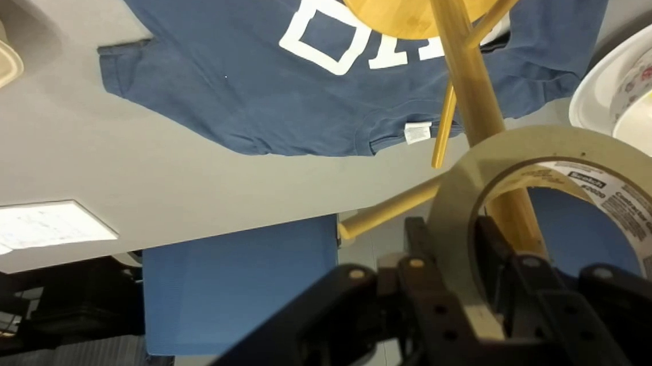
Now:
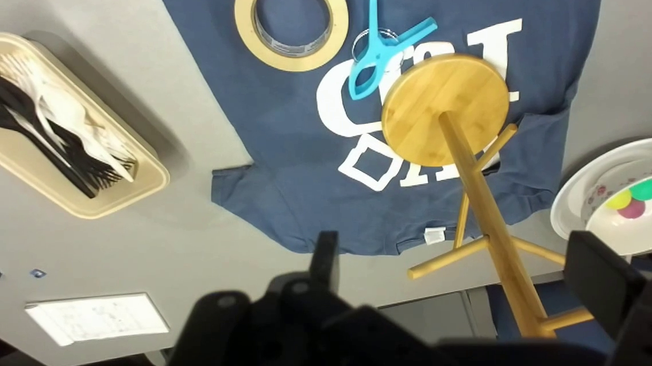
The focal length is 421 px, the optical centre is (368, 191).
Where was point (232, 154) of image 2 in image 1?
[117, 22]
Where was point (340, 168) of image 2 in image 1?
[282, 42]
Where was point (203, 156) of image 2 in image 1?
[77, 26]
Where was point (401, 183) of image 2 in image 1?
[371, 64]
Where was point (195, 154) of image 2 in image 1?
[62, 22]
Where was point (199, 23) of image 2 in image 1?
out of view
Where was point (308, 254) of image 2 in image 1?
[260, 156]
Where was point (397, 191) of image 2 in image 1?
[365, 75]
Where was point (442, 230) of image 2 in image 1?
[427, 125]
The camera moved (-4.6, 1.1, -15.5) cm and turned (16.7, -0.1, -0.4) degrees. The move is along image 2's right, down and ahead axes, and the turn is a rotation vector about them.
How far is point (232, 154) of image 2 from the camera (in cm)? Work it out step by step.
In image 1: (117, 22)
Lens distortion: small
Without the rotation = (117, 22) rotated by (-16.7, 0.1, 0.4) degrees = (136, 151)
Parallax in x = 136 − 232 = -96 px
Pixels from centre = 136 − 368 = -232 px
Depth = (focal length × move right − pixels from centre × move ahead) / parallax = (421 × (-4.6) − (-232) × (-15.5)) / (-96) = (-1936.6 − 3596) / (-96) = -5532.6 / (-96) = 57.6 cm
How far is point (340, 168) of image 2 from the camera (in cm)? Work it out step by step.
In image 1: (282, 42)
Lens distortion: small
Without the rotation = (282, 42) rotated by (-16.7, 0.1, 0.4) degrees = (288, 170)
Parallax in x = 288 − 340 = -52 px
Pixels from centre = 288 − 368 = -80 px
Depth = (focal length × move right − pixels from centre × move ahead) / parallax = (421 × (-4.6) − (-80) × (-15.5)) / (-52) = (-1936.6 − 1240) / (-52) = -3176.6 / (-52) = 61.1 cm
